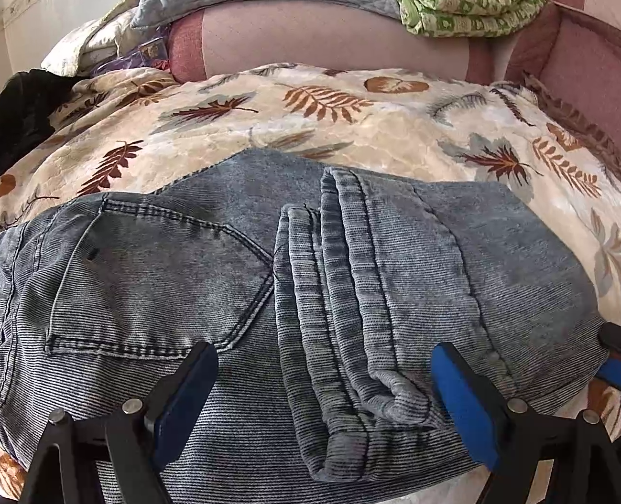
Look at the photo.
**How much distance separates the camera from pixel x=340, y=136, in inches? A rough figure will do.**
12

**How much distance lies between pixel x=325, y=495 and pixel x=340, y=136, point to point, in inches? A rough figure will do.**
12

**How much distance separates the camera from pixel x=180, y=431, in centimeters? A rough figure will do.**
7

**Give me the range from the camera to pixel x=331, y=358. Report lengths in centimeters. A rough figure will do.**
13

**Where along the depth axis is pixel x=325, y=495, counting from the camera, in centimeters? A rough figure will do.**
9

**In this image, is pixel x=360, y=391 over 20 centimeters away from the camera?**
No

